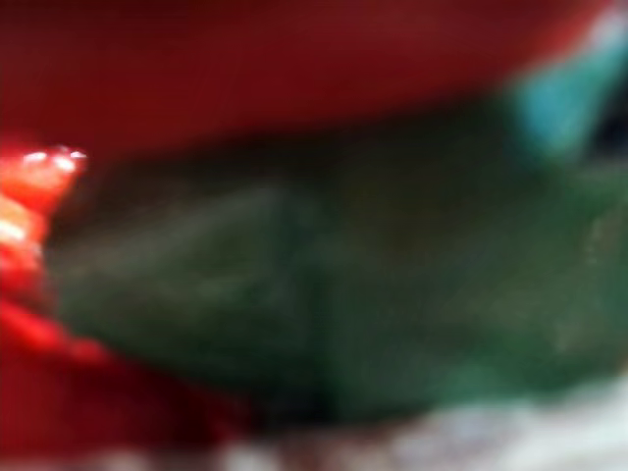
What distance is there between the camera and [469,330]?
73mm

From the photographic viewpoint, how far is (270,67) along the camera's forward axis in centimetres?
6.4

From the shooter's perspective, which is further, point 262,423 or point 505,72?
point 262,423

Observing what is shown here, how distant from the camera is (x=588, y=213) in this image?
2.61 inches

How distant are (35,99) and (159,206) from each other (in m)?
0.03

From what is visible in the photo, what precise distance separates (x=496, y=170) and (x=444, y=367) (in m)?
0.05

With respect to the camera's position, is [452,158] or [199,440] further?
[199,440]

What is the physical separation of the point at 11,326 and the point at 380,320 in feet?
0.40

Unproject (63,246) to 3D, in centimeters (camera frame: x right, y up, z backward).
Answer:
(-6.9, -0.1, -7.9)

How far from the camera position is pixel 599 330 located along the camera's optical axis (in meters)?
0.07

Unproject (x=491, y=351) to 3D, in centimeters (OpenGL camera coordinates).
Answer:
(4.1, -2.6, -7.3)

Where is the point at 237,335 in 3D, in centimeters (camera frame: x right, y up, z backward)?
(-2.2, -2.4, -7.8)

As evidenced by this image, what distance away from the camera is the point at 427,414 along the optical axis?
78 mm

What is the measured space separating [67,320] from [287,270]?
0.217ft

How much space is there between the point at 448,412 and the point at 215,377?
0.212 feet

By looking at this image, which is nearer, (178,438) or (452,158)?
(452,158)

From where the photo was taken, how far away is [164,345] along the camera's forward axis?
0.264 ft

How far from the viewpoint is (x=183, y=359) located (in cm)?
8.2

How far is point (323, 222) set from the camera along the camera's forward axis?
7.0 centimetres

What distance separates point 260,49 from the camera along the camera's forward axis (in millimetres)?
62
